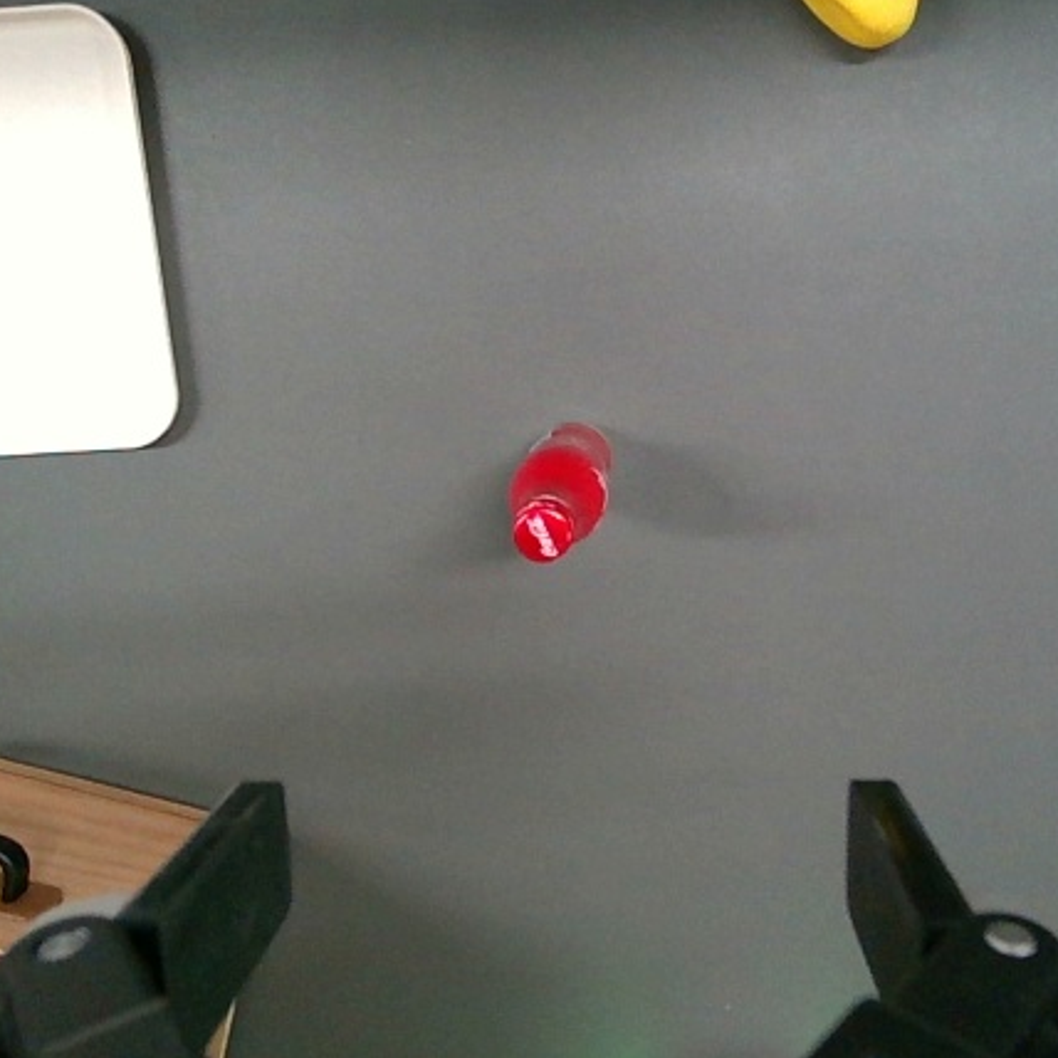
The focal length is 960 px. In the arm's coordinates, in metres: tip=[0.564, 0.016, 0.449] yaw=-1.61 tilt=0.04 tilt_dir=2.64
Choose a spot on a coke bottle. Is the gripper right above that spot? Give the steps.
Coke bottle: at (557, 490)
Going straight down, the gripper lands at: (619, 434)
Gap right in the picture ≈ -0.028 m
Gap up in the picture ≈ -0.011 m
Picture right, in the arm's axes = (cos(yaw), sin(yaw)) = (cos(-1.61), sin(-1.61)) = (-0.039, -0.999)
Picture up, in the arm's axes = (-sin(yaw), cos(yaw)) = (0.999, -0.039)
Move = gap right × picture right + gap up × picture up = -0.028 × (-0.039, -0.999) + (-0.011) × (0.999, -0.039) = (-0.010, 0.028) m
Goal = tip + move = (0.564, 0.016) + (-0.010, 0.028) = (0.554, 0.044) m
Distance to move = √((-0.010)² + 0.028²) = 0.030 m
Lined up (within 0.02 m)? 0.030 ≥ 0.02, so no
